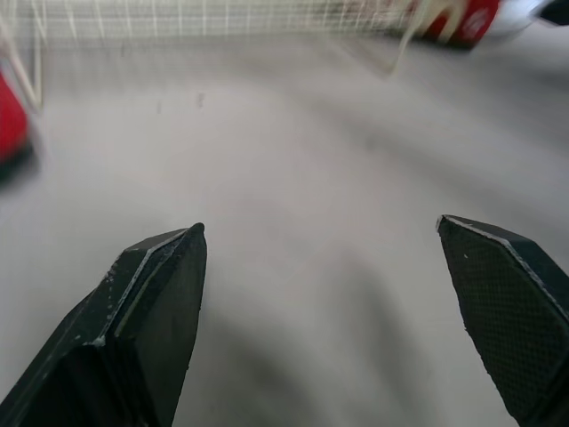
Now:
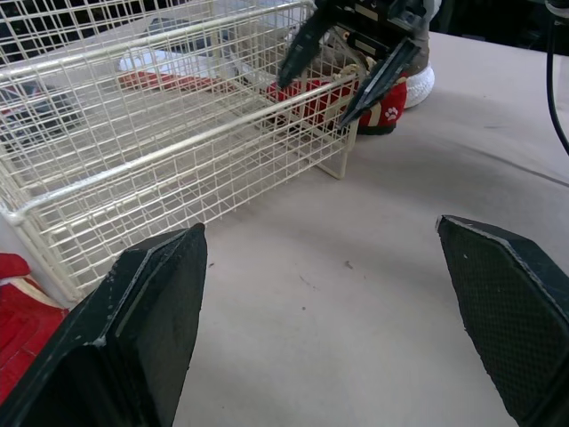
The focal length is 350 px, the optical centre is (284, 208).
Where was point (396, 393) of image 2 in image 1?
[390, 273]
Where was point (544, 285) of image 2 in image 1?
on the gripper
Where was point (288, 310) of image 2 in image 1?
[270, 149]
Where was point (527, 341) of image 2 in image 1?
on the gripper
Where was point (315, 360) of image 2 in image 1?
[283, 205]
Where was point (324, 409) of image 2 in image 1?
[274, 258]
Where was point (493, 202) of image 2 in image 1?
out of view
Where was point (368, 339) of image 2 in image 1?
[368, 206]
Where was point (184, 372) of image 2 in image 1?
on the gripper
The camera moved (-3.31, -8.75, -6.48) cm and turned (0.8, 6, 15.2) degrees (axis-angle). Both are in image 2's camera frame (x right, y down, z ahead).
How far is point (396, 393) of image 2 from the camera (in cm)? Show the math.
In image 1: (390, 273)
Lens distortion: small
Without the rotation = (390, 273) rotated by (-0.8, -6, -15.2) degrees = (365, 252)
Disparity in y = 252 − 393 = -141 px
Pixels from centre = 252 − 208 = 44 px
Depth = (focal length × move down − pixels from centre × move ahead) ÷ disparity = (350 × (-8.75) − 44 × (-6.48)) ÷ (-141) = (-3062.5 − (-285.12)) ÷ (-141) = -2777.38 ÷ (-141) = 19.7 cm
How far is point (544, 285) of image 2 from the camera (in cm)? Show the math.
In image 1: it moves with the camera, so can't triangulate
Depth ≈ 6.2 cm
